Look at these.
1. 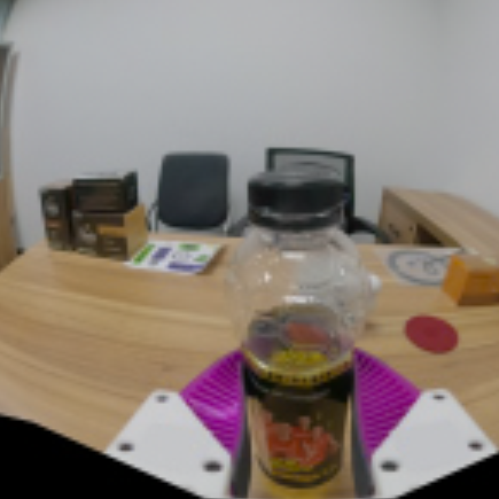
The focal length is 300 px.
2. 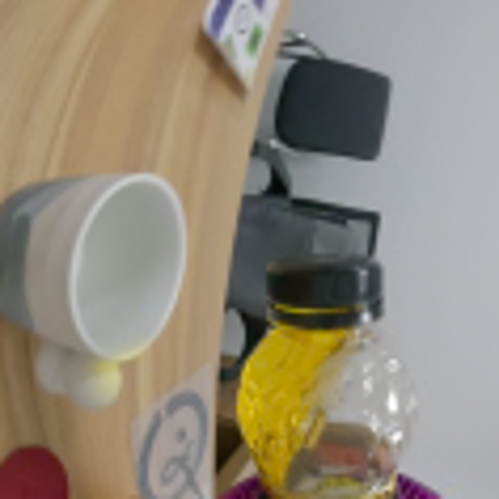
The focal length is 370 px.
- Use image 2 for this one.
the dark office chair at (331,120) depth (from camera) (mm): 1252
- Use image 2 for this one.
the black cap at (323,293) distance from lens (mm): 95
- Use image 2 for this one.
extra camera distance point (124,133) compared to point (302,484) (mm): 177
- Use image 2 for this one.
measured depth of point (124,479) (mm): 299
